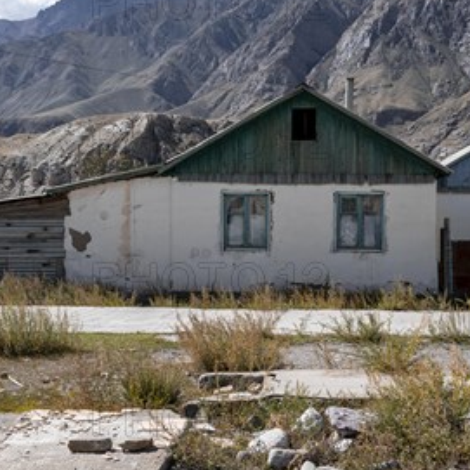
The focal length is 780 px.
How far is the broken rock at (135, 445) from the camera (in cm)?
665.2
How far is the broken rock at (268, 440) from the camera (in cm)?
702.0
